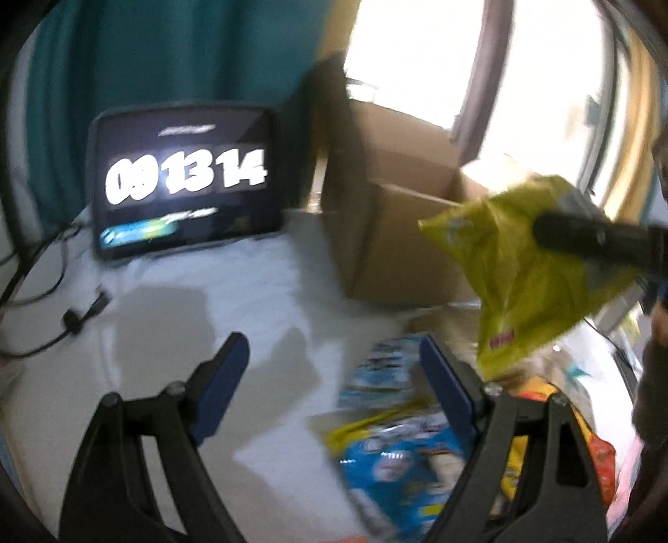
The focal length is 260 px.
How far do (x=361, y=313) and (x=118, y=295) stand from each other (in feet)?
0.901

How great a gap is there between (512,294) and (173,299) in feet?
0.979

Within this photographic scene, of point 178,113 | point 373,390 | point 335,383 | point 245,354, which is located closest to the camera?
point 245,354

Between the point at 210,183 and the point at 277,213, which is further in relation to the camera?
the point at 277,213

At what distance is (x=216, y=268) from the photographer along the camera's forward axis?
0.918 ft

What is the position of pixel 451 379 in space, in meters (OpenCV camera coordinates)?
(0.044, 0.040, 0.081)

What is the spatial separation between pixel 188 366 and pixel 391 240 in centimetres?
21.7

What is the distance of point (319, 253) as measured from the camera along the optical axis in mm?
345

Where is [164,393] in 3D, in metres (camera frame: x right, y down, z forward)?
(-0.057, 0.042, 0.066)

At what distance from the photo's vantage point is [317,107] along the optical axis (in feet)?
1.065

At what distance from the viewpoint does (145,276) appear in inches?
9.42

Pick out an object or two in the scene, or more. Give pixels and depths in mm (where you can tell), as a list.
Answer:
- black cable (79, 322)
- white cloth-covered table (259, 293): 268 mm
- blue snack packet (401, 451)

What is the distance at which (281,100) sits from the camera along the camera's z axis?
307mm

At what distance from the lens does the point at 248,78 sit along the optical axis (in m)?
0.266

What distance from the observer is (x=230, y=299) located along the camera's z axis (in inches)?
9.88

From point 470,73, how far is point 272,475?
0.739 meters

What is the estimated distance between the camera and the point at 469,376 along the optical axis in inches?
3.14

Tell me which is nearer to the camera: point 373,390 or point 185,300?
point 373,390
